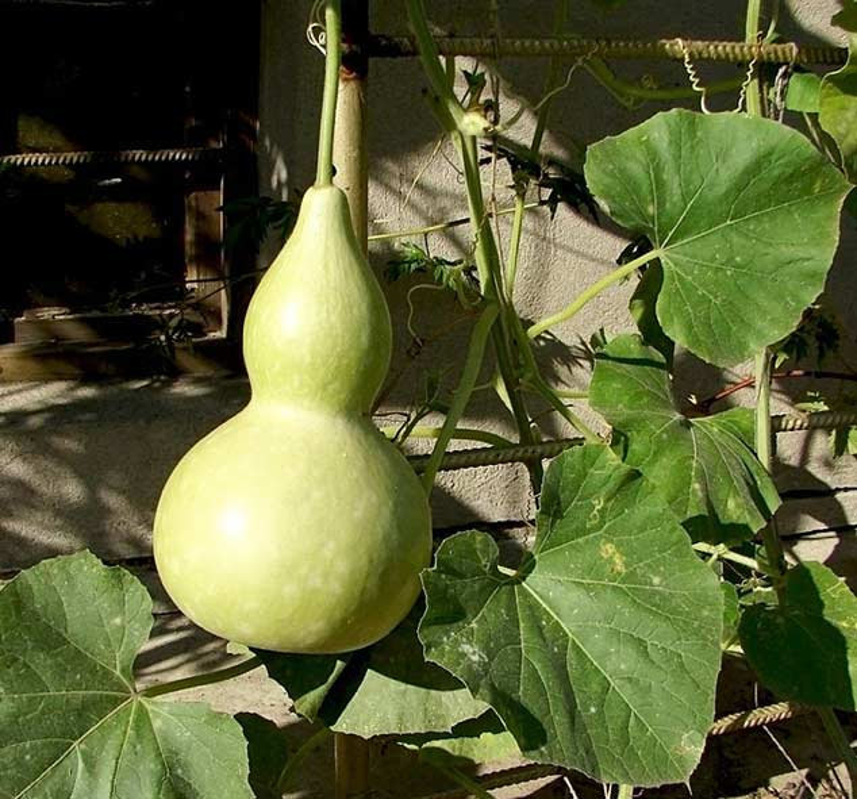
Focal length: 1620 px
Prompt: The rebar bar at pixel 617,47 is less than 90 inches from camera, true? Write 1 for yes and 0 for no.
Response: 1

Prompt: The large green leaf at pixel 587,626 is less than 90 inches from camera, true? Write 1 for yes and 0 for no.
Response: 1

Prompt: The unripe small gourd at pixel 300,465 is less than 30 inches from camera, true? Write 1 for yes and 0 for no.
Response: 0

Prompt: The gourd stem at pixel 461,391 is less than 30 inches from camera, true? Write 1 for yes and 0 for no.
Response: 0

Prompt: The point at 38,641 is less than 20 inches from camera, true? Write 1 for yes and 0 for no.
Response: 0

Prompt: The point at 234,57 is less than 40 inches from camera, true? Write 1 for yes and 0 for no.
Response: 0

